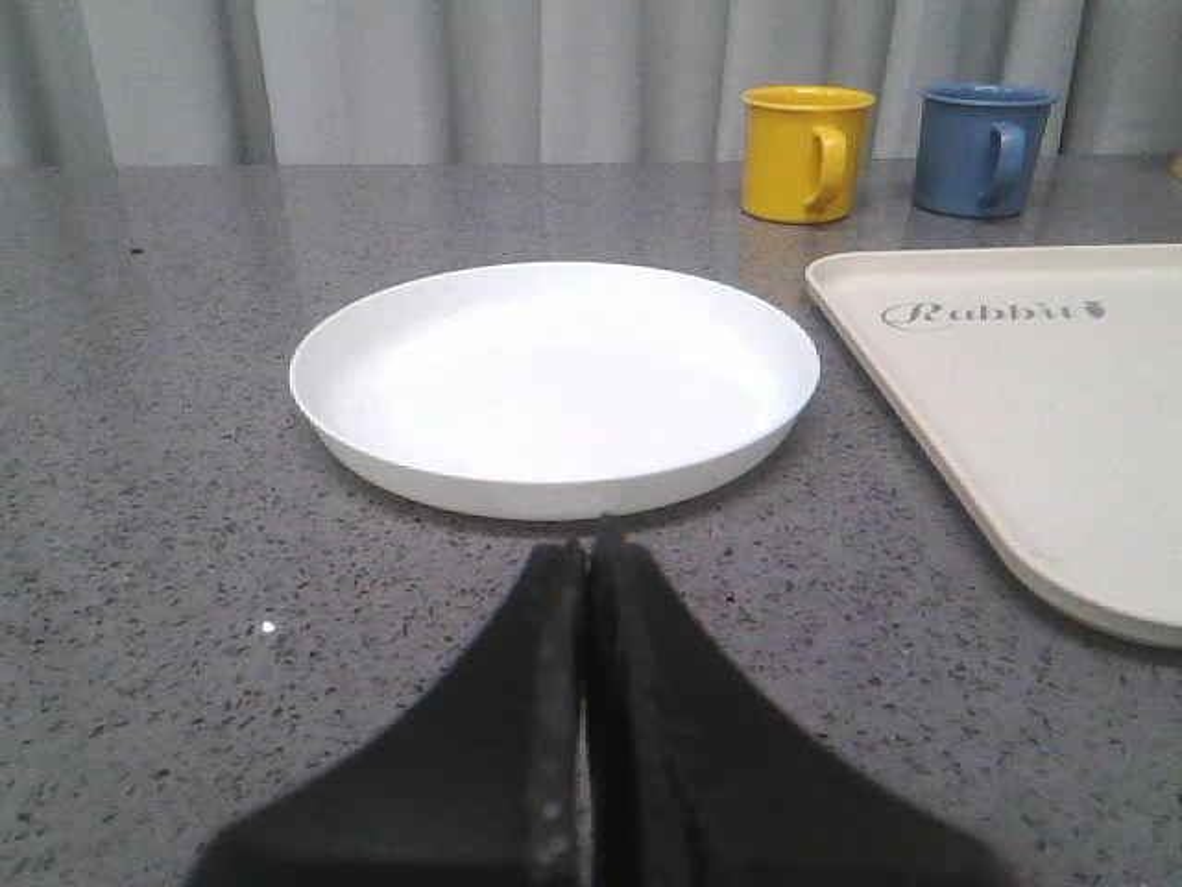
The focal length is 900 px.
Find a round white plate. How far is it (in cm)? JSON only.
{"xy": [554, 377], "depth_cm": 35.5}
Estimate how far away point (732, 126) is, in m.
0.704
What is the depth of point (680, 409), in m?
0.329
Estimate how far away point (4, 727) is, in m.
0.197
